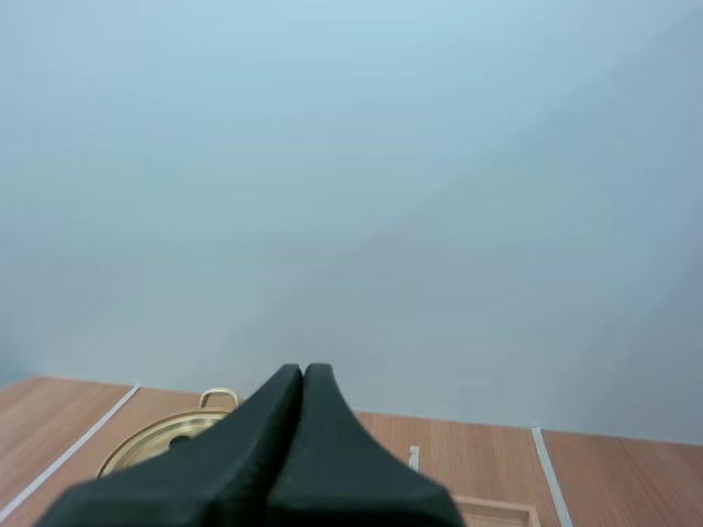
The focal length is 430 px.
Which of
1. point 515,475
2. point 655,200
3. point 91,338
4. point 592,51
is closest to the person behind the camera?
point 592,51

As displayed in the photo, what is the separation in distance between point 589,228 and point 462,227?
0.141 meters

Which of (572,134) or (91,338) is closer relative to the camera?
(572,134)

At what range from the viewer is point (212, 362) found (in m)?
0.648

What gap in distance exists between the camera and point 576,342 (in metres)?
0.534

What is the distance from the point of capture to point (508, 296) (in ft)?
1.735

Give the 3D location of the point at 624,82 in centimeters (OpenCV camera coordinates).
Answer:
(27.5, -18.8, 42.9)

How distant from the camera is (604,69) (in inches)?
16.82

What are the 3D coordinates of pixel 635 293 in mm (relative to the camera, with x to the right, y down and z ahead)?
(334, 31, 500)

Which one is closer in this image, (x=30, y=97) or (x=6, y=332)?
(x=30, y=97)

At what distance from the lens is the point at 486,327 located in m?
0.549

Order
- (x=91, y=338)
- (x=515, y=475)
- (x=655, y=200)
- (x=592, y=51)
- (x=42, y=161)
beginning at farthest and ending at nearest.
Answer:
(x=91, y=338)
(x=42, y=161)
(x=515, y=475)
(x=655, y=200)
(x=592, y=51)

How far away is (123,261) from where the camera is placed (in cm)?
60.9

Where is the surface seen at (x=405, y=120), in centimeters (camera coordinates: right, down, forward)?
(5.8, -16.5, 47.5)

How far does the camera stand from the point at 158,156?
538mm

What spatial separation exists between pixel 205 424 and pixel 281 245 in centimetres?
23.6

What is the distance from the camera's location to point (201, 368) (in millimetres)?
656

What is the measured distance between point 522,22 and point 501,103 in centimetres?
7.8

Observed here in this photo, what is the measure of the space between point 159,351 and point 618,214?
2.151 ft

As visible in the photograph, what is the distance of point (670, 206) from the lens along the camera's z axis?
1.515 feet

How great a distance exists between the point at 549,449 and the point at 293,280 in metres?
0.403

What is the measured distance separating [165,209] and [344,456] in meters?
0.569

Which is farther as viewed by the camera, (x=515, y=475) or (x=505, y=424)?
(x=505, y=424)
